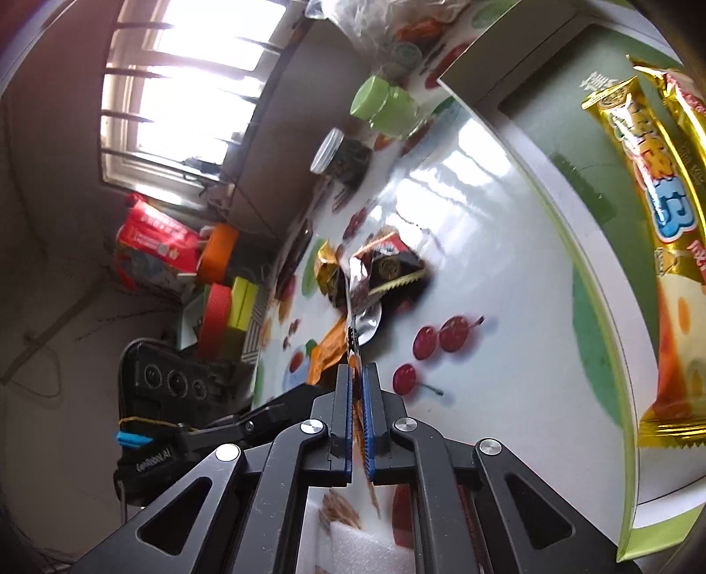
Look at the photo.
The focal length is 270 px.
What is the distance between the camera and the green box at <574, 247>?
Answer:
Around 6.9 cm
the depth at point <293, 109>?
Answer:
Around 48.1 cm
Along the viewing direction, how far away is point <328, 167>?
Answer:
Around 32.3 cm
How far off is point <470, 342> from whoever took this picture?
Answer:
Around 11.7 cm
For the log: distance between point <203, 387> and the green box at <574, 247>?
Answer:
Around 26.1 cm
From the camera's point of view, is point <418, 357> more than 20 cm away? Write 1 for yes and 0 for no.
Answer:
0
